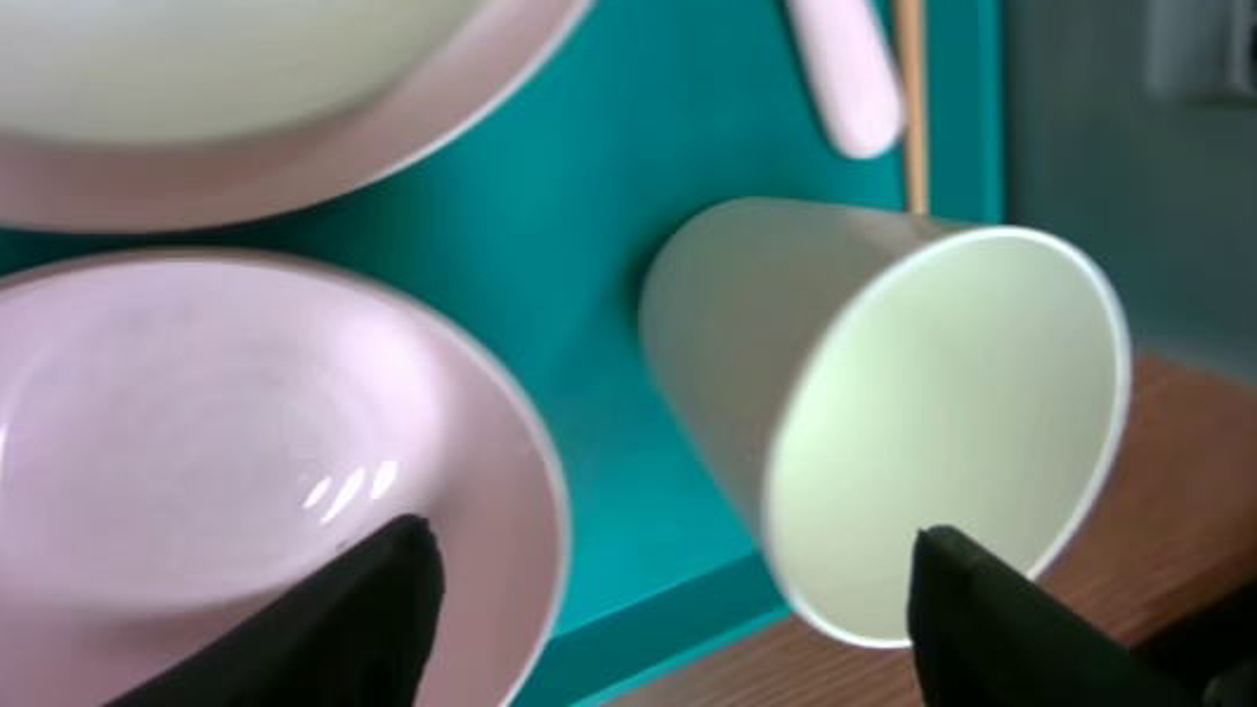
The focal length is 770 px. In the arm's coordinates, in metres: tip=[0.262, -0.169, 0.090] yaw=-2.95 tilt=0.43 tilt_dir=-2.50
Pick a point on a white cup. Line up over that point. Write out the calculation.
White cup: at (889, 351)
Going straight down, the gripper lands at: (519, 321)
Offset right in the image ~ 0.079 m
Offset up in the image ~ -0.005 m
Image right, in the arm's axes = (cos(yaw), sin(yaw)) = (cos(-2.95), sin(-2.95)) = (-0.982, -0.190)
Image up, in the arm's axes = (-sin(yaw), cos(yaw)) = (0.190, -0.982)
Move = offset right * image right + offset up * image up = 0.079 * (-0.982, -0.190) + (-0.005) * (0.190, -0.982) = (-0.079, -0.010) m
Goal = tip + move = (0.262, -0.169) + (-0.079, -0.010) = (0.183, -0.179) m
Distance to move = sqrt((-0.079)**2 + (-0.010)**2) = 0.080 m
Lined up before moving (within 0.02 m)? 0.080 >= 0.02, so no
